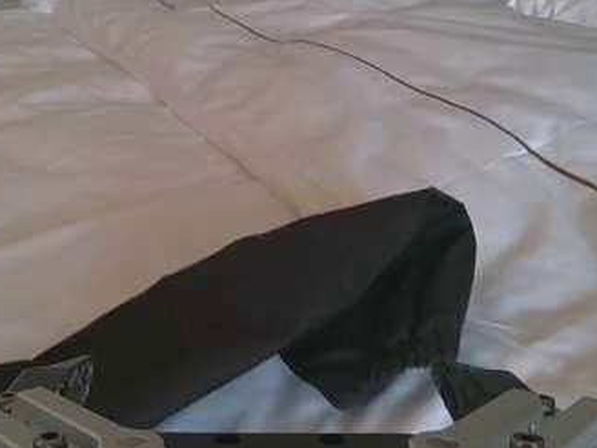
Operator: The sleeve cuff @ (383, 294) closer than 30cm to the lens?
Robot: no
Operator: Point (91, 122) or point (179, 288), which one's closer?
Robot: point (179, 288)
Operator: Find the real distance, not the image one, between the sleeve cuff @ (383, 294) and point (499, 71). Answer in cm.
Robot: 40
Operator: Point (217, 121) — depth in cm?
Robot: 78
